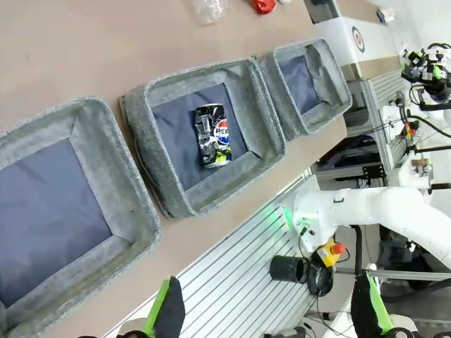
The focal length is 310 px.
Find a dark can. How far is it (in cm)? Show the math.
Location: (211, 123)
Edges: (208, 105), (218, 167)
Size in pixels = √((218 - 208)² + (167 - 105)²) = 63 px
Actual size ≈ 11.3 cm
Depth = focal length · actual size / size in pixels = 310 · 11.3 / 63 = 55.6 cm
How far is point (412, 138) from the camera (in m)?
2.26
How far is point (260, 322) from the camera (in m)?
0.88
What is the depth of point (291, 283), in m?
1.00
